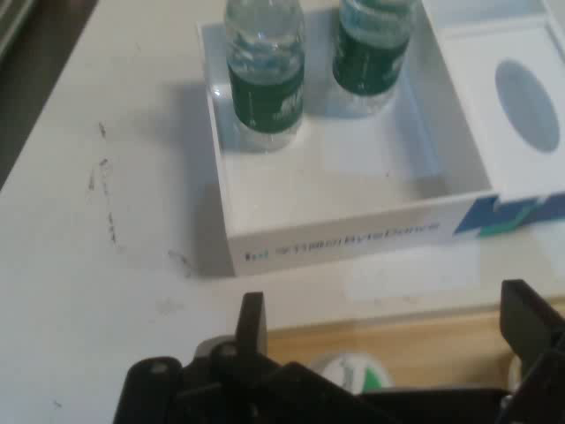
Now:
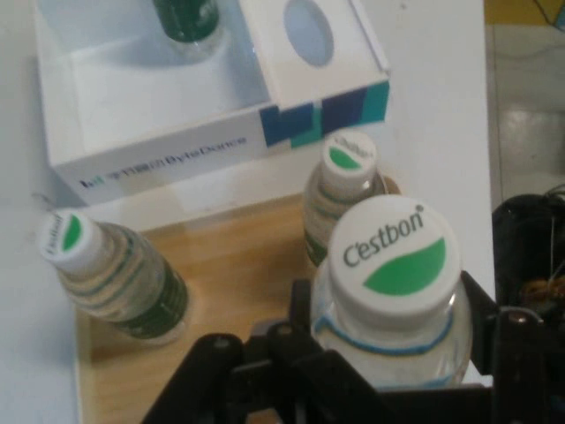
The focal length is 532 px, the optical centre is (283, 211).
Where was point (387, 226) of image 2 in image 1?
out of view
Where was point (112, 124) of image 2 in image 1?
[262, 179]
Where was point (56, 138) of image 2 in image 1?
[225, 200]
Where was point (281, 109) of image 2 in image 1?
[502, 200]
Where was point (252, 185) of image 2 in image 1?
[429, 276]
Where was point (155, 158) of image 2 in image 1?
[335, 237]
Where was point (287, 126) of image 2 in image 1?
[490, 216]
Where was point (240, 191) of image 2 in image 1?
[416, 282]
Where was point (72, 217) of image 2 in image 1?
[365, 370]
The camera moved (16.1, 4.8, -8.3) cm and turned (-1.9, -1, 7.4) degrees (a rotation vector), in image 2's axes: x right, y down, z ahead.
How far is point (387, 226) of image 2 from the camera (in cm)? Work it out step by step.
In image 1: out of view, so can't triangulate
Estimated depth ~ 15.0 cm
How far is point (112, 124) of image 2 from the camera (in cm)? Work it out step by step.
In image 1: (262, 179)
Lens distortion: small
With the camera's turn undone = (262, 179) rotated by (1.9, 1, -7.4) degrees = (266, 164)
Shift in x = 266 - 112 = 154 px
Pixels from centre = 266 - 283 = -17 px
Depth = (focal length * move right - pixels from centre * move ahead) / shift = (532 * 16.1 - (-17) * (-8.3)) / 154 = (8565.2 - 141.1) / 154 = 8424.1 / 154 = 54.7 cm
